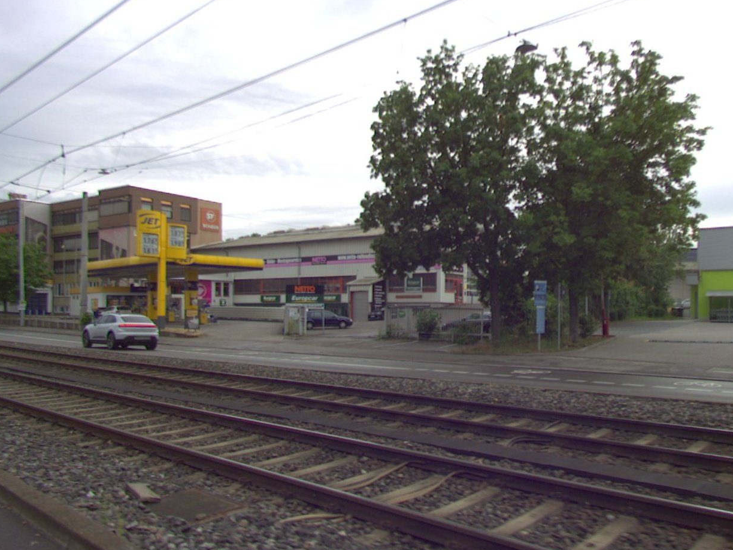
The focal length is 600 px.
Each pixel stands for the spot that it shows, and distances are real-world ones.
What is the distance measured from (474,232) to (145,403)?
15545 millimetres

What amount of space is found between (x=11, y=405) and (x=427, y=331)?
2318 cm

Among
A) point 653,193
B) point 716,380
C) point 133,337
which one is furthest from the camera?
point 133,337

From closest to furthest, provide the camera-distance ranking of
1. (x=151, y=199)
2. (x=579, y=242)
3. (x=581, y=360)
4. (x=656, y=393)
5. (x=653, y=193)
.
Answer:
(x=656, y=393)
(x=581, y=360)
(x=579, y=242)
(x=653, y=193)
(x=151, y=199)

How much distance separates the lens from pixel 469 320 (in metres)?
31.2

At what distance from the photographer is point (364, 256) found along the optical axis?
68.3 meters

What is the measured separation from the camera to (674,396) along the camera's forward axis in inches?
409

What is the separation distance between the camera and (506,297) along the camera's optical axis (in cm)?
2846

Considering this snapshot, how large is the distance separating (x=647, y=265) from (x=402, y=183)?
2899 cm

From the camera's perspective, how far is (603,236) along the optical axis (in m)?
21.6

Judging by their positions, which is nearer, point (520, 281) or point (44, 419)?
point (44, 419)

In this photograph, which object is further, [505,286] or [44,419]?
[505,286]

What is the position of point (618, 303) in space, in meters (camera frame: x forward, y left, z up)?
(52.17, -22.99, -2.50)

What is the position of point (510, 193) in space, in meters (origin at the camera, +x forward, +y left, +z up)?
(23.66, -5.80, 3.18)

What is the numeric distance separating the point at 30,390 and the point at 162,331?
42.2 ft

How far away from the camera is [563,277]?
22.7 meters

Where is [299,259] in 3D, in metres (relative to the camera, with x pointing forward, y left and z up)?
(74.53, 8.02, 1.74)

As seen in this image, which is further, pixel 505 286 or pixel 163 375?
pixel 505 286

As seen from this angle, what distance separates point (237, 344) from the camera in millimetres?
33766

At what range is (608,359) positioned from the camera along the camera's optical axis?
64.3 feet

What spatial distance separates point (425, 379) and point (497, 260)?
11.8 metres

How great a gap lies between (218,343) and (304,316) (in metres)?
5.41

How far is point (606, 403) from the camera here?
9.08m
